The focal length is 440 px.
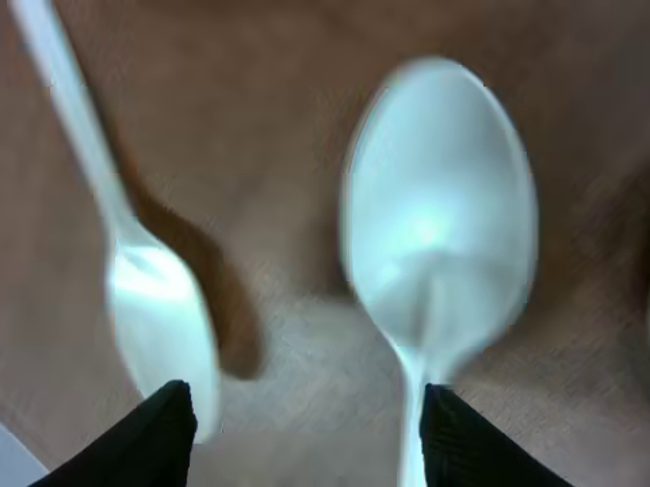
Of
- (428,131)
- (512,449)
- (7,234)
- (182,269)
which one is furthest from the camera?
(7,234)

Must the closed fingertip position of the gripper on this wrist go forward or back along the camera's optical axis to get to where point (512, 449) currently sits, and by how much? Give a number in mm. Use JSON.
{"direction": "back", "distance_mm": 29}

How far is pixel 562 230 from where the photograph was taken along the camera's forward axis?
0.093 meters

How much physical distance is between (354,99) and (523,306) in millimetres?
61

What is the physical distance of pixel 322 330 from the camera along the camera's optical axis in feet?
0.394

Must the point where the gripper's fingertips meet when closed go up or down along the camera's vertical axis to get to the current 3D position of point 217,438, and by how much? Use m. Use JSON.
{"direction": "down", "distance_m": 0.031}

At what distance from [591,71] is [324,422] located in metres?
0.108

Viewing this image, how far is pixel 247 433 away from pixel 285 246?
0.214ft

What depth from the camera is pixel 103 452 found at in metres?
0.061

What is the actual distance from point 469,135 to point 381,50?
0.095 ft

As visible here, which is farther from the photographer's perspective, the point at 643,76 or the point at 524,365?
the point at 524,365

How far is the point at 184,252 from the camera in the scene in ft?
0.428

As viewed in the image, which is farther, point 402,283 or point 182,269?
point 182,269

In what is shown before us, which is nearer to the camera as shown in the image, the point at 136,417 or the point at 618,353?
the point at 136,417

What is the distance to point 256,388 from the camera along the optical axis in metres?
0.133

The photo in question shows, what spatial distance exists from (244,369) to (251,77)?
0.084m

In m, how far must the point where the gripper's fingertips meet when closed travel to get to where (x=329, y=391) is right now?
0.031

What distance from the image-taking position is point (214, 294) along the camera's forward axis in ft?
0.428

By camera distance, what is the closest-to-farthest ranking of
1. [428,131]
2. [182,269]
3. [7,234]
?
[428,131] → [182,269] → [7,234]

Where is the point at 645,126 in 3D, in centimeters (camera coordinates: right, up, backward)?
(6.0, 2.2, -8.4)

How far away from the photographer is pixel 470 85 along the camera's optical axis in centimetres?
8.4

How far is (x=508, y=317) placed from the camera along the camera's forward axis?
101 millimetres

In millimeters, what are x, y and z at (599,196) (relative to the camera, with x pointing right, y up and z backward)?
(55, 9, -90)

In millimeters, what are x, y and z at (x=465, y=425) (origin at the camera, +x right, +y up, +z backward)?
(23, -30, -73)

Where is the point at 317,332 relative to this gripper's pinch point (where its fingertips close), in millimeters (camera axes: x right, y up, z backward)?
(2, 10, -26)

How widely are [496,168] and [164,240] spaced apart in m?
0.095

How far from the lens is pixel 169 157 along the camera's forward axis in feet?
0.407
